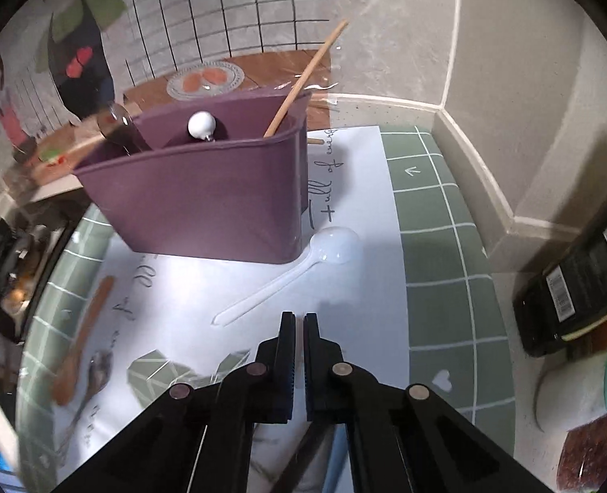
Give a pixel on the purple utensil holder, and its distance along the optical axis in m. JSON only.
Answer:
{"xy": [204, 203], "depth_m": 0.147}

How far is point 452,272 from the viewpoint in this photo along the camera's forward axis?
16.6cm

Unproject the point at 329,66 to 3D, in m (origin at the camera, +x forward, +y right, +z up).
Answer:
(0.241, 0.031, 0.216)

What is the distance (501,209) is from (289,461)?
0.238 m

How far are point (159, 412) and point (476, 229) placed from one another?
9.25 inches

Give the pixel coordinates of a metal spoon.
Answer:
(99, 370)

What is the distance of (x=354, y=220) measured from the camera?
0.706 ft

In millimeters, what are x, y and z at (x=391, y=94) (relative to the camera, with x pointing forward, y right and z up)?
(262, 112, 194)

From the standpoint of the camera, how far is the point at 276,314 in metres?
0.172

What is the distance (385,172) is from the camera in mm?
243

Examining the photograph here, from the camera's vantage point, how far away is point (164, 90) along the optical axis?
0.874 ft

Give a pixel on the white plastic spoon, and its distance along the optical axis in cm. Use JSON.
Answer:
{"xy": [301, 268], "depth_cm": 19.2}

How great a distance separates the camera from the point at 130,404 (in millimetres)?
128

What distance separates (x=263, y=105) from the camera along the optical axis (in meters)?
0.164

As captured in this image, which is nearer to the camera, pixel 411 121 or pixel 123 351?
pixel 123 351

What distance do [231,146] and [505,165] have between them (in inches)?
8.22

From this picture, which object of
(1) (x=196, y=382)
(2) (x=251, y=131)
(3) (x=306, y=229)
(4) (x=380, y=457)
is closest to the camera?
(4) (x=380, y=457)

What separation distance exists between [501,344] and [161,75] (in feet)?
1.558

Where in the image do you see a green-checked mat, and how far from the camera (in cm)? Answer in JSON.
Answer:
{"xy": [435, 232], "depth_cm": 18.9}

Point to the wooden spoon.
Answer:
[84, 333]

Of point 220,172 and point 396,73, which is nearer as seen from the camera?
point 220,172

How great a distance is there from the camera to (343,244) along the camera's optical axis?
0.198m
